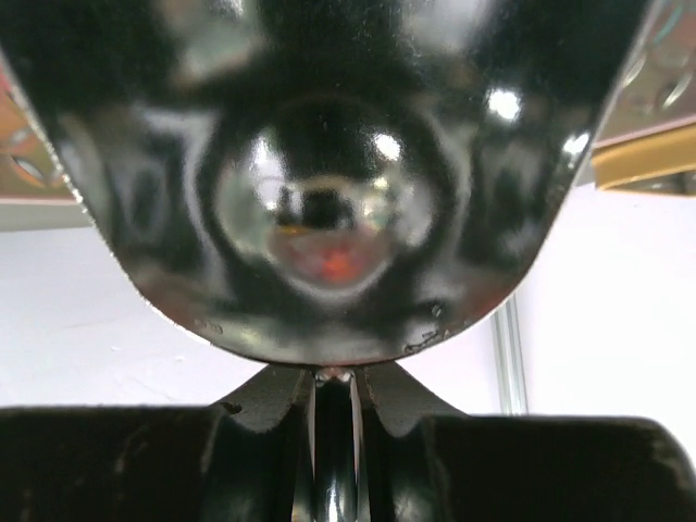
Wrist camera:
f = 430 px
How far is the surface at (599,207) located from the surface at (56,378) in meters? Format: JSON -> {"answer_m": 0.695}
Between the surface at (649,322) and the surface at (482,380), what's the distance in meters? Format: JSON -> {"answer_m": 0.264}
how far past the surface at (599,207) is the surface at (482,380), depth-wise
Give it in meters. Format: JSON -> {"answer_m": 0.138}
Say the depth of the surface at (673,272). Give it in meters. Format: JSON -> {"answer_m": 0.479}
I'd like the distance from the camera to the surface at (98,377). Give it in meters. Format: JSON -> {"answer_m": 0.488}
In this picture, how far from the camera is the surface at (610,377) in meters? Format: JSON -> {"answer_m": 0.558}
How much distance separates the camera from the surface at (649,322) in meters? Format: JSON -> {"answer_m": 0.506}
